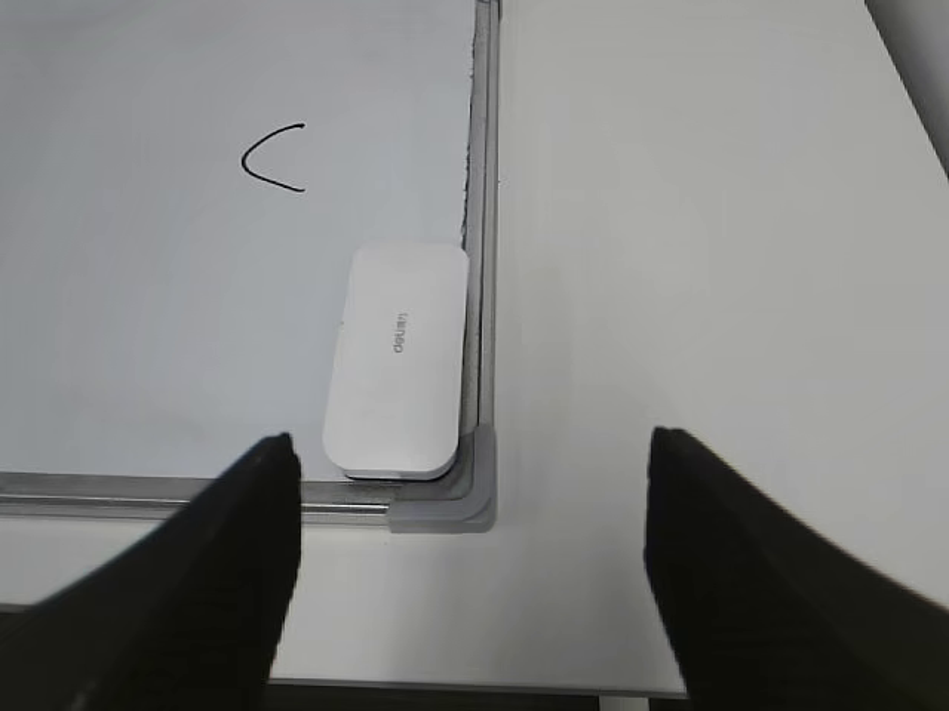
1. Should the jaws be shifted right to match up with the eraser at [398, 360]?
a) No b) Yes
a
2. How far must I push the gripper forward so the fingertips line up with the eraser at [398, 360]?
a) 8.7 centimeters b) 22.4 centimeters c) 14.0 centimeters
b
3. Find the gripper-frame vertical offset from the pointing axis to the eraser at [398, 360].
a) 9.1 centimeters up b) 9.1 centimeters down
b
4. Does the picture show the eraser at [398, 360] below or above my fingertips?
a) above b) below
a
